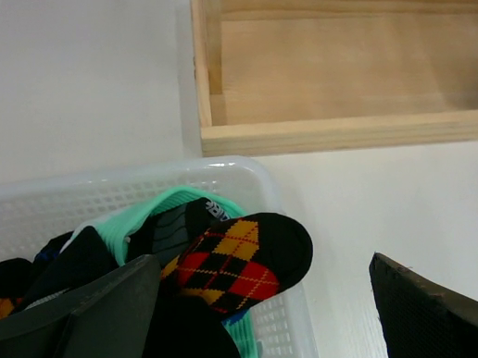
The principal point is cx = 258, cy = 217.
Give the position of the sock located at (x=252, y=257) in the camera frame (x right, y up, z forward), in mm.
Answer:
(-5, -33, 298)
